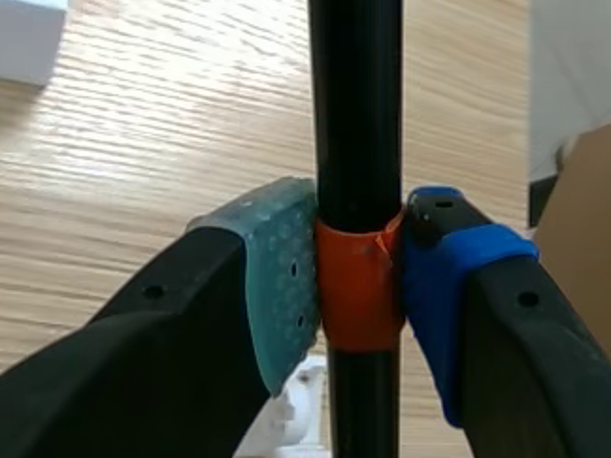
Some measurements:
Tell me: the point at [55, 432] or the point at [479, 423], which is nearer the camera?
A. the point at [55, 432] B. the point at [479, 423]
A

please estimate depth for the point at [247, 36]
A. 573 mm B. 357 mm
B

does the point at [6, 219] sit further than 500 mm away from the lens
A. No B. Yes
A

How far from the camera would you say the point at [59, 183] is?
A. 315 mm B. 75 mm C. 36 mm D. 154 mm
A

